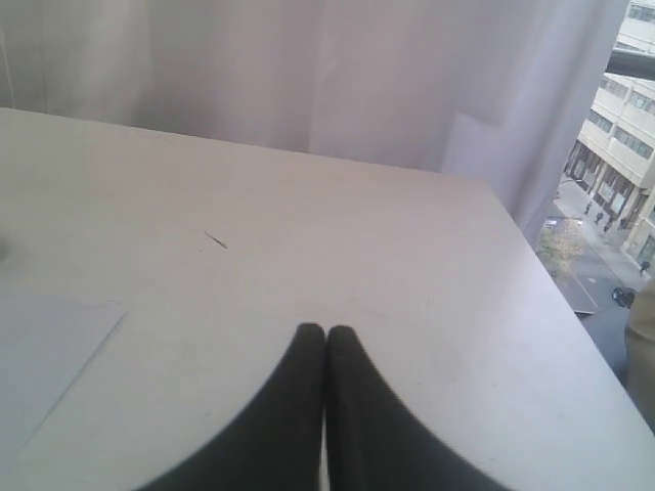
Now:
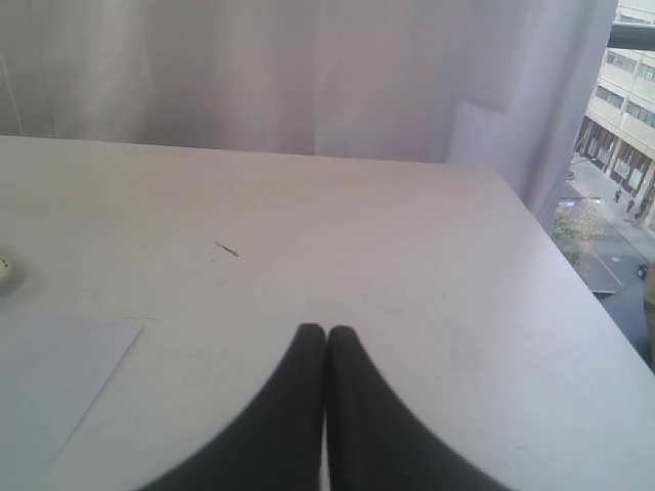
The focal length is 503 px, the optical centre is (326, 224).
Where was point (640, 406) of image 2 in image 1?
[614, 428]
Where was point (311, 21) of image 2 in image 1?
[317, 20]
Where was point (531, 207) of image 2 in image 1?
[519, 223]
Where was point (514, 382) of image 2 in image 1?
[493, 395]
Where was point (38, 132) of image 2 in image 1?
[29, 106]
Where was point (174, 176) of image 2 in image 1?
[166, 163]
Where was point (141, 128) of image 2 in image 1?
[136, 111]
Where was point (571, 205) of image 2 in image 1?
[554, 223]
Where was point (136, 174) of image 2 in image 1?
[128, 157]
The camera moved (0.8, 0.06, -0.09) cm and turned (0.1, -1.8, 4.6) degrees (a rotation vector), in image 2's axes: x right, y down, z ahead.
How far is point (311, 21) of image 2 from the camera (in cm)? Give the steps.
Same point in image 1: (317, 20)
Lens distortion: small
Corrected for the turn = (317, 20) rotated by (-0.1, 1.8, -4.6) degrees = (317, 22)
Shift in x = 317 - 311 = 6 px, too small to triangulate
Estimated depth: about 70.6 cm
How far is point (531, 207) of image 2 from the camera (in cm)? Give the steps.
Same point in image 1: (519, 223)
Lens distortion: small
Corrected for the turn = (519, 223) rotated by (-0.1, 1.8, -4.6) degrees = (537, 208)
Shift in x = 537 - 531 = 6 px, too small to triangulate
Estimated depth: about 83.9 cm
